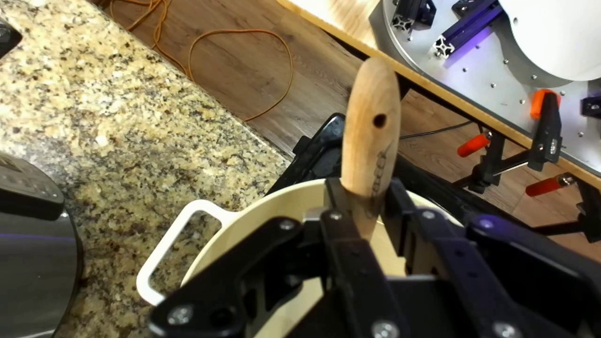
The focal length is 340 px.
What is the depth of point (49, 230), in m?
0.328
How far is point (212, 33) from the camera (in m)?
1.445
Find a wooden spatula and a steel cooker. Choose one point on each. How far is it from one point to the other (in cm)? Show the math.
Wooden spatula: pixel (371, 127), depth ≈ 13.7 cm
Steel cooker: pixel (38, 263), depth ≈ 31.1 cm
Offset in the image plane ≈ 28.4 cm
Depth offset = 31.1 − 13.7 = 17.4 cm
Total distance = √(offset in the image plane² + depth offset²) = √(28.4² + 17.4²) = 33.3 cm
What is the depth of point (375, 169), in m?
0.148
